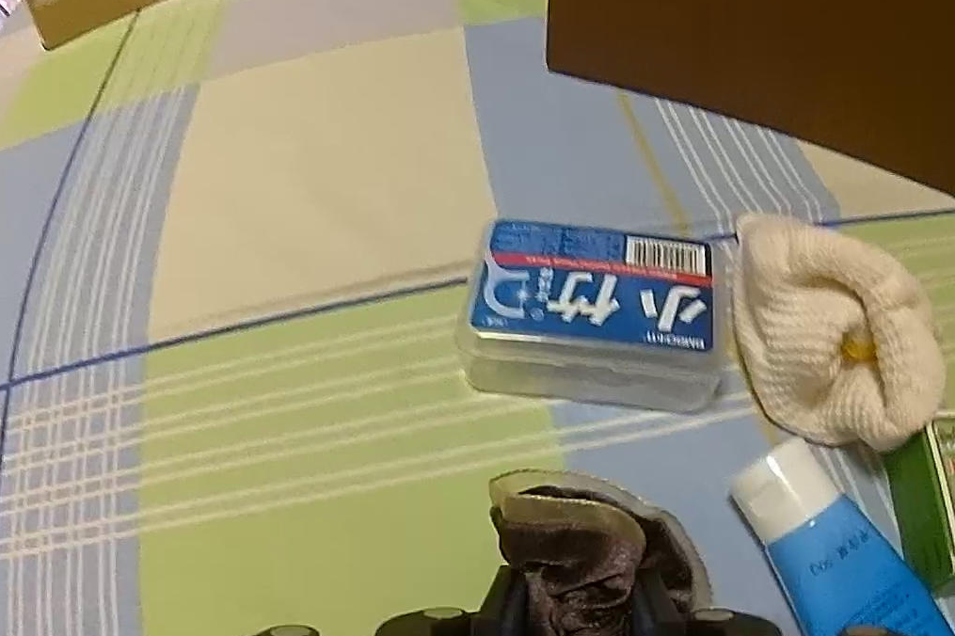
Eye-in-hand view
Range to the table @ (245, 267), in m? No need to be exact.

It's about 0.25 meters away.

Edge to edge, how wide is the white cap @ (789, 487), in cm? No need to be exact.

Around 3 centimeters, I'd say.

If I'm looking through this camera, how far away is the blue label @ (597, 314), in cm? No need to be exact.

It's roughly 21 centimeters from the lens.

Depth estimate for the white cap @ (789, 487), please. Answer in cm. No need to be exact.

Roughly 19 centimeters.

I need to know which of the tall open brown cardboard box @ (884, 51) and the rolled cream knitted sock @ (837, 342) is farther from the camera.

Looks like the tall open brown cardboard box.

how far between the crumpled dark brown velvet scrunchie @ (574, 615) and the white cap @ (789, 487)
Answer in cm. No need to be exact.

About 8 centimeters.

